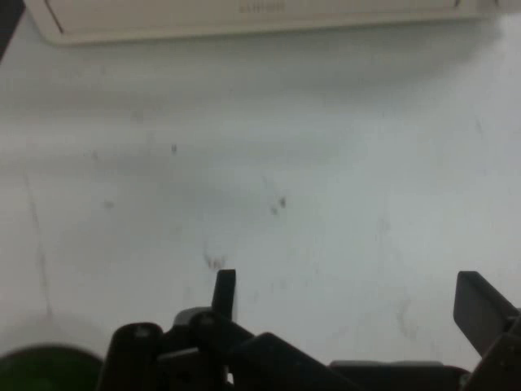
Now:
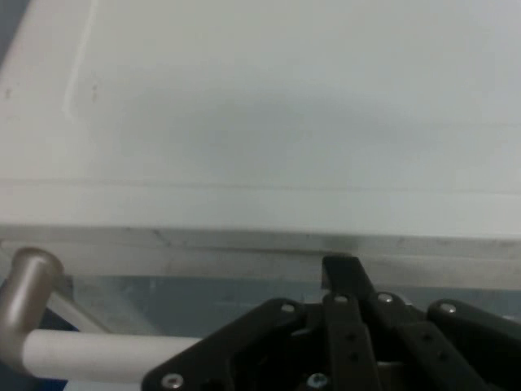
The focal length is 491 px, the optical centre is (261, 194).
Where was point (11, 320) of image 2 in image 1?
out of view
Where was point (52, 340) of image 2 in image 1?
out of view
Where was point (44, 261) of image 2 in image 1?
out of view
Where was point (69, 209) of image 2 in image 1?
out of view
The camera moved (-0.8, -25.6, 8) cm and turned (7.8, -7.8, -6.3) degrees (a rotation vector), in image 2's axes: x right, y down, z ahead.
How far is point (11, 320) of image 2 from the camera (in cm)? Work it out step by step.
Match in image 1: out of view, so can't triangulate
Depth by eye ≈ 20.5 cm
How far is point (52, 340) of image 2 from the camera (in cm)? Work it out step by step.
Match in image 1: out of view, so can't triangulate
Depth by eye ≈ 20.0 cm
